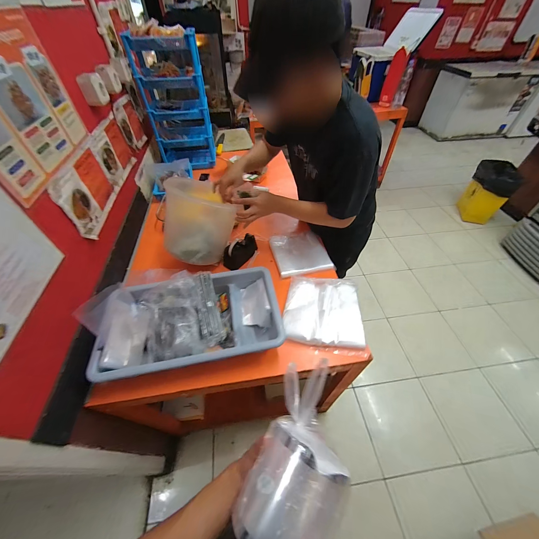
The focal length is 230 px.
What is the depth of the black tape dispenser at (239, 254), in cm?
93.0
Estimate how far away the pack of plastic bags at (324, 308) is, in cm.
77.3
